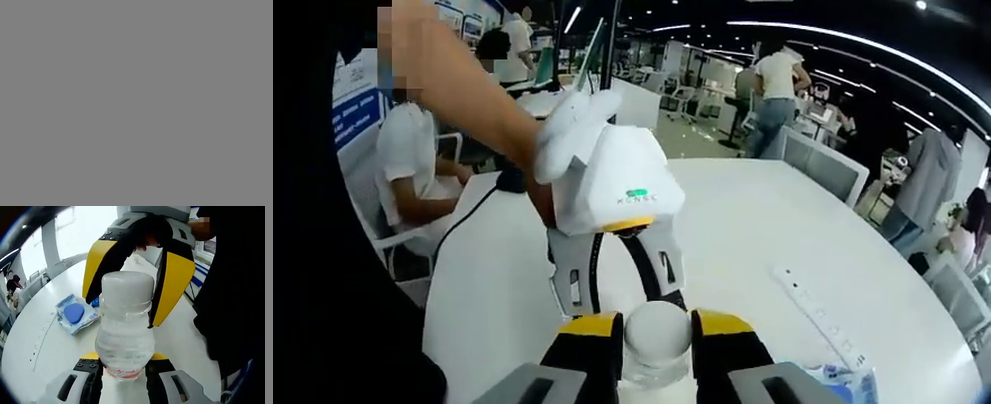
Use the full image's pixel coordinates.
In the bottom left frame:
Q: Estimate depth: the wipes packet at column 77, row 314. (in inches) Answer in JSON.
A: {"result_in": 10.6}
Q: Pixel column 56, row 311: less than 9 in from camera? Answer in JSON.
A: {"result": false}
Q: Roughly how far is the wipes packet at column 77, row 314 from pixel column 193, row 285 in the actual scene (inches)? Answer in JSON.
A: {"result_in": 70.7}
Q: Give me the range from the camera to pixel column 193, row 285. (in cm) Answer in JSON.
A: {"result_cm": 126.6}
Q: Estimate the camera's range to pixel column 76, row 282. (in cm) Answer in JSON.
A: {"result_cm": 51.9}
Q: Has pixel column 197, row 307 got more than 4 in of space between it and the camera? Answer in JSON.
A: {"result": true}
